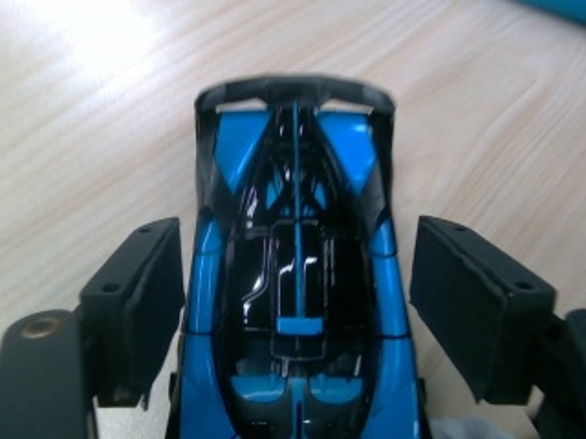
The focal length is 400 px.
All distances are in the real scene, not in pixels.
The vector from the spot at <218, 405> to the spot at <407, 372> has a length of 4.6cm.
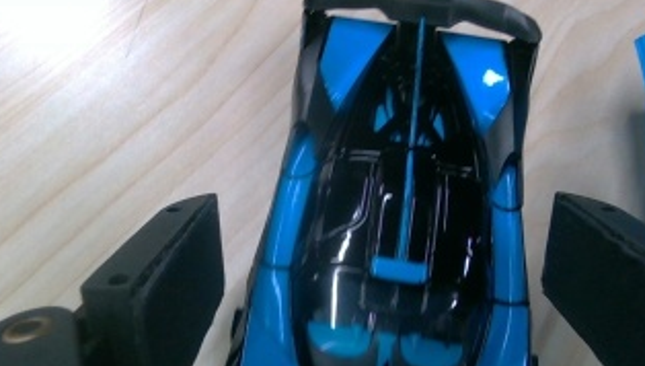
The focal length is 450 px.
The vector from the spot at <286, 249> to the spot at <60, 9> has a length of 14.4cm.
